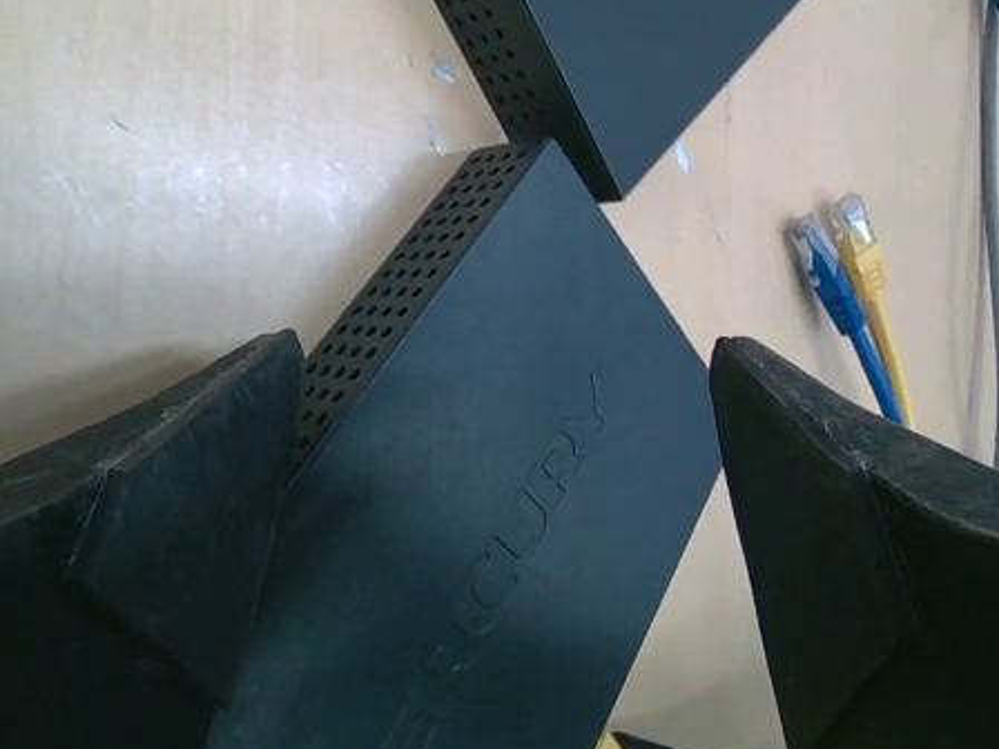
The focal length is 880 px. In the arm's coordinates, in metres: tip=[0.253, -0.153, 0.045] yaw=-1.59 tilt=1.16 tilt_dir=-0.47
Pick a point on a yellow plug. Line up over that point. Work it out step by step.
Yellow plug: pixel (859, 250)
Going straight down, the gripper lands at: (450, 351)
Gap right in the picture ~ 0.197 m
Gap up in the picture ~ 0.031 m
Picture right, in the arm's axes = (cos(yaw), sin(yaw)) = (cos(-1.59), sin(-1.59)) = (-0.019, -1.000)
Picture up, in the arm's axes = (-sin(yaw), cos(yaw)) = (1.000, -0.019)
Move = gap right * picture right + gap up * picture up = 0.197 * (-0.019, -1.000) + 0.031 * (1.000, -0.019) = (0.027, -0.198) m
Goal = tip + move = (0.253, -0.153) + (0.027, -0.198) = (0.280, -0.351) m
Distance to move = sqrt(0.027**2 + (-0.198)**2) = 0.200 m
Lined up to begin with (within 0.02 m)? 0.200 >= 0.02, so no
